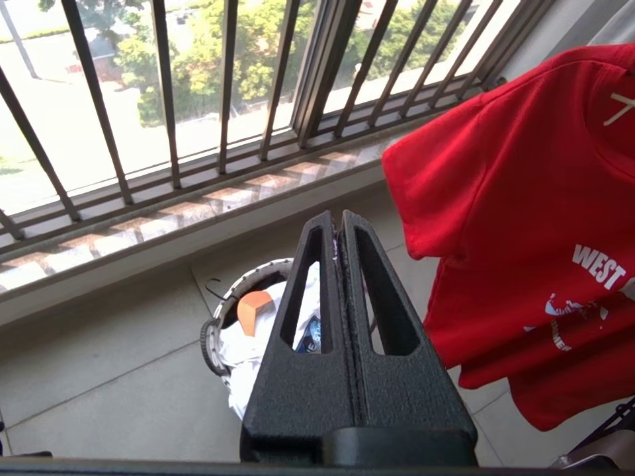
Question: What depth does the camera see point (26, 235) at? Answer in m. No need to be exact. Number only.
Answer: 1.08

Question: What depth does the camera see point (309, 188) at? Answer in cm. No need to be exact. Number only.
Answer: 141

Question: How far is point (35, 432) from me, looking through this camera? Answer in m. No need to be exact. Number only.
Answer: 1.11

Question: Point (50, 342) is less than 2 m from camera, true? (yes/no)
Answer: yes

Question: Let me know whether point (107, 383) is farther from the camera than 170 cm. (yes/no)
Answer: no

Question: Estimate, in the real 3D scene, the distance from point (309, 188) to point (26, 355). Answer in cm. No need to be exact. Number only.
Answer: 98

